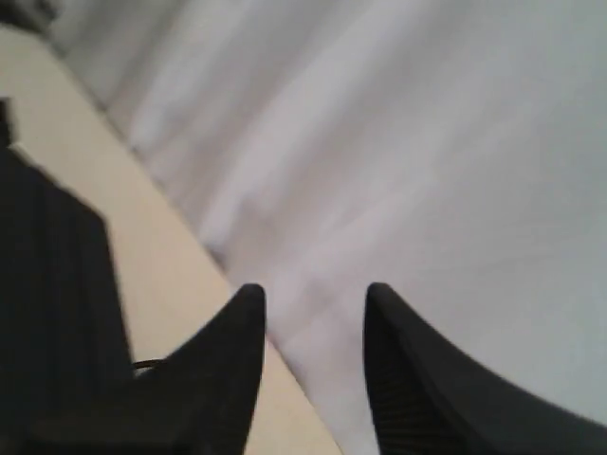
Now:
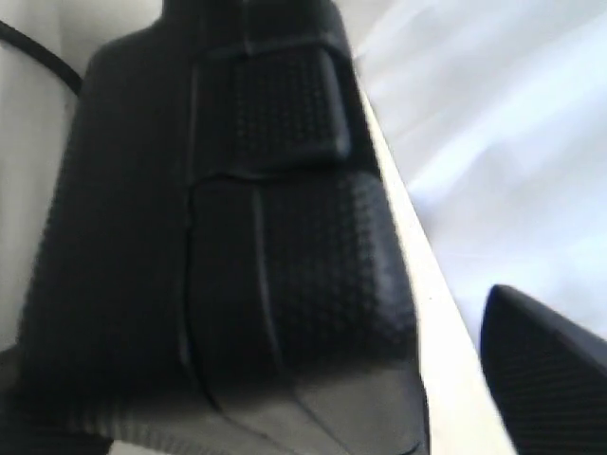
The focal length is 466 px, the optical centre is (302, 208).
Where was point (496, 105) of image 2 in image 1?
[236, 170]
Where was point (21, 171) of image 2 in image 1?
out of view
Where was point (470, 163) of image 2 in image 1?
[234, 211]
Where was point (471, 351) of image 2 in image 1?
hidden
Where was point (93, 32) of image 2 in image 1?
out of view
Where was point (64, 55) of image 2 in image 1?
out of view
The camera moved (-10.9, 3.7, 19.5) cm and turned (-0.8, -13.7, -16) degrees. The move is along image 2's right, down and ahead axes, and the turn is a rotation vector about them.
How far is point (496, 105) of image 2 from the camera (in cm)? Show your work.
In image 1: (236, 170)
Lens distortion: small
Without the rotation = (236, 170) rotated by (0.8, 13.7, 16) degrees = (361, 162)
Shift in x = 361 − 496 = -135 px
Pixels from centre = 361 − 302 = 59 px
Depth = (focal length × move right − pixels from centre × move ahead) ÷ shift = (466 × (-10.9) − 59 × 19.5) ÷ (-135) = (-5079.4 − 1150.5) ÷ (-135) = -6229.9 ÷ (-135) = 46.1 cm
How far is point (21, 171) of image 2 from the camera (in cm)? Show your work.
In image 1: out of view, so can't triangulate
Depth ≈ 19.0 cm
